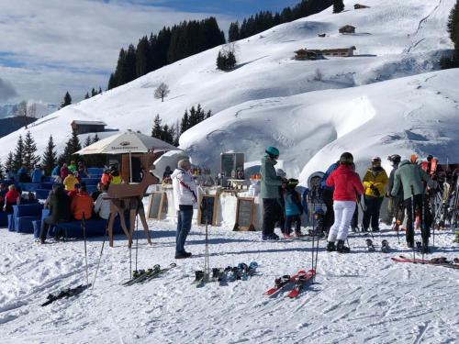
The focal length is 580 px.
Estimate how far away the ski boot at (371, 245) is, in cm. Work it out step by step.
Edge pixels: (367, 238), (372, 251)
Actual size ~ 21.6 cm
Size in the image = sqrt((372 - 367)**2 + (251 - 238)**2) = 14 px
Distance = focal length * actual size / size in the image = 580 * 21.6 / 14 = 894.9 cm
